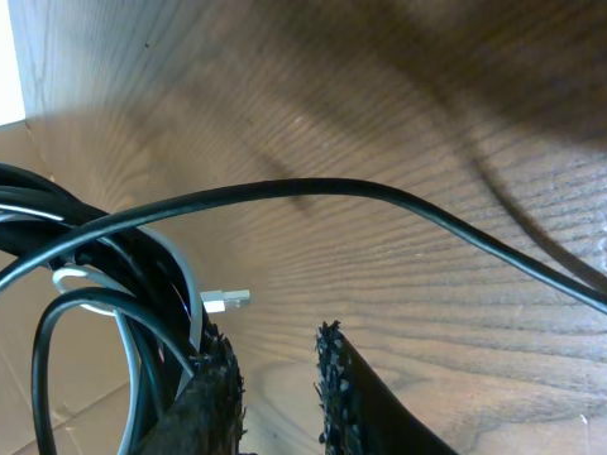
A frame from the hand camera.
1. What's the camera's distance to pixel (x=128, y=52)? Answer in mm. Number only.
283
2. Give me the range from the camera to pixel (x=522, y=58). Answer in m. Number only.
0.107
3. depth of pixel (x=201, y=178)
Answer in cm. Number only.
27.4
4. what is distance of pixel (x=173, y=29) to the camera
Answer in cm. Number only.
22.3
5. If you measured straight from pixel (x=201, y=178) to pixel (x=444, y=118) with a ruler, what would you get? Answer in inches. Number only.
7.2
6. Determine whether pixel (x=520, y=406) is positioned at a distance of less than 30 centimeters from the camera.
Yes.
